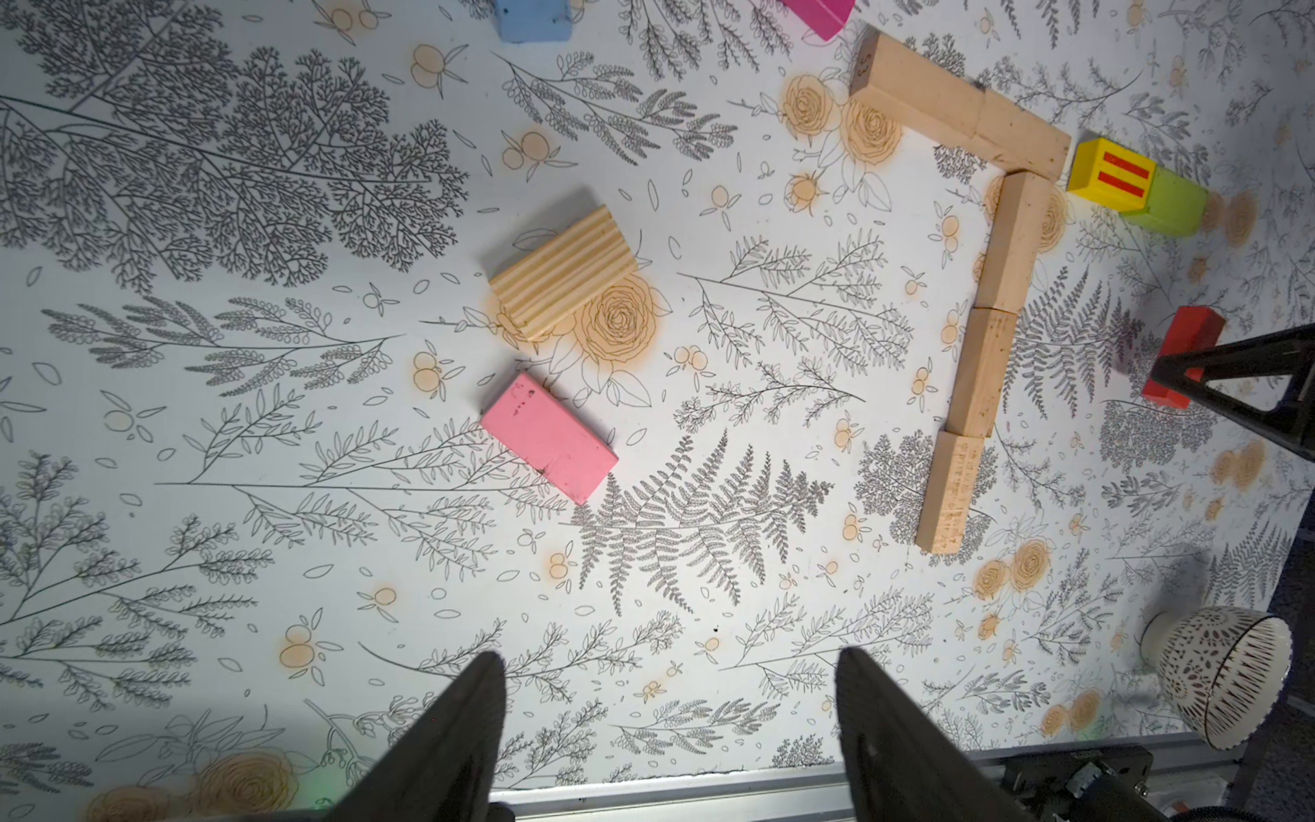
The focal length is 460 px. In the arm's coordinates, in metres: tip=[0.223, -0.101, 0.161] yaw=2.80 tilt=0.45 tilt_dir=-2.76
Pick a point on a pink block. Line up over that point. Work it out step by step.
Pink block: pixel (549, 436)
Where the gripper would land: (567, 473)
Gap right in the image: about -0.007 m
Gap up in the image: about 0.018 m
Image right, in the arm's axes = (cos(yaw), sin(yaw)) = (cos(2.80), sin(2.80)) = (-0.942, 0.335)
Image up, in the arm's axes = (-sin(yaw), cos(yaw)) = (-0.335, -0.942)
Move = gap right * image right + gap up * image up = -0.007 * (-0.942, 0.335) + 0.018 * (-0.335, -0.942) = (0.001, -0.019) m
New position = tip + move = (0.223, -0.101) + (0.001, -0.019) = (0.224, -0.120) m
Length of the move = sqrt(0.001^2 + (-0.019)^2) = 0.019 m
Lined up before moving (within 0.02 m)? 0.019 < 0.02, so yes
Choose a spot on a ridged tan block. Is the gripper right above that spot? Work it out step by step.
Ridged tan block: pixel (563, 282)
Where the gripper would land: (567, 473)
Gap right in the image: about 0.002 m
Gap up in the image: about 0.082 m
Image right, in the arm's axes = (cos(yaw), sin(yaw)) = (cos(2.80), sin(2.80)) = (-0.942, 0.335)
Image up, in the arm's axes = (-sin(yaw), cos(yaw)) = (-0.335, -0.942)
Move = gap right * image right + gap up * image up = 0.002 * (-0.942, 0.335) + 0.082 * (-0.335, -0.942) = (-0.029, -0.077) m
New position = tip + move = (0.223, -0.101) + (-0.029, -0.077) = (0.194, -0.178) m
Length of the move = sqrt((-0.029)^2 + (-0.077)^2) = 0.082 m
Lined up (within 0.02 m)? 0.082 >= 0.02, so no
